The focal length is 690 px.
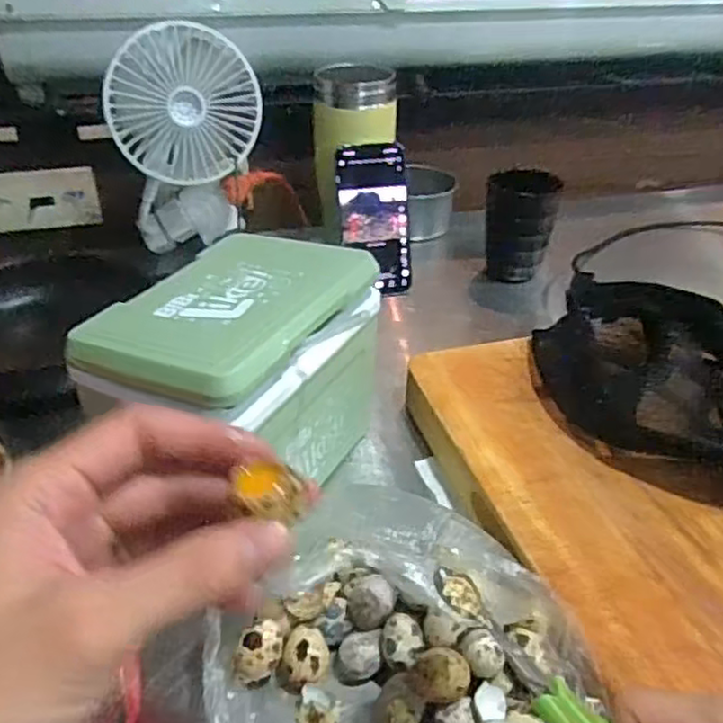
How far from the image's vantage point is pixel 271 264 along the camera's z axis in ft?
1.513

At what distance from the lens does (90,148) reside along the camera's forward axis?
0.767 meters

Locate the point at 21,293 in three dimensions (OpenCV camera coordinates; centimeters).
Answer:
(-31.7, -6.3, 64.1)

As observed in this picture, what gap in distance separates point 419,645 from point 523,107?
0.788m

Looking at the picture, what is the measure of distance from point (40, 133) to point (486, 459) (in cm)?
60.2

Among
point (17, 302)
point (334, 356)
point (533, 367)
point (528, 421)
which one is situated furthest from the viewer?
point (17, 302)

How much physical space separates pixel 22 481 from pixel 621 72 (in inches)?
38.54

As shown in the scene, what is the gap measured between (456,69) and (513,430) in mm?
553

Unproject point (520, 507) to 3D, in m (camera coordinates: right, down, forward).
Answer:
(0.099, 0.091, 0.430)

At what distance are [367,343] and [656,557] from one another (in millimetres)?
224

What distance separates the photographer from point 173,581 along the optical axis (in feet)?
0.655

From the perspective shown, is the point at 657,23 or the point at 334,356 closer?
the point at 334,356

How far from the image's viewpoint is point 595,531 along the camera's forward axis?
16.32 inches

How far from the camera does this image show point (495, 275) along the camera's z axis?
2.527ft

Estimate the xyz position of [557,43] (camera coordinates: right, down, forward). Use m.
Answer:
(0.256, -0.415, 0.897)

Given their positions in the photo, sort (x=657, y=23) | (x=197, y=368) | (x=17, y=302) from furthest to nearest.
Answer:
(x=657, y=23)
(x=17, y=302)
(x=197, y=368)

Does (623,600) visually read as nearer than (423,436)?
Yes

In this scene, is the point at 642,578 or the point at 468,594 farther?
the point at 642,578

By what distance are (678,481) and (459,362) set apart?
0.183 m

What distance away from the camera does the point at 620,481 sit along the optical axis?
17.81 inches

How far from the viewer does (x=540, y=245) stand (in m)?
0.748

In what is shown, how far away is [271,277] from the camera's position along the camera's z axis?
444 mm

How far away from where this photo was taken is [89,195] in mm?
793
